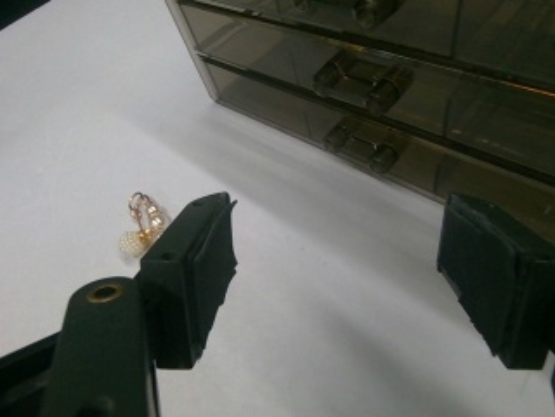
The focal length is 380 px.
Identify whichever of point (299, 310) and point (526, 259) lies farther from the camera. -> point (299, 310)
Distance of point (176, 105) from the lens (inches)? Number only. -> 10.1
the camera and point (372, 264) more than 11 inches apart? -> no
Which one is more distant from the lens: point (391, 212) or point (430, 106)? -> point (391, 212)
Please report the distance between the lens and point (226, 325). Measure in inches. Number only. -> 6.2
Please compute the straight-line distance between point (372, 264) and point (430, 106). Measure in inches. Number only. -> 2.6
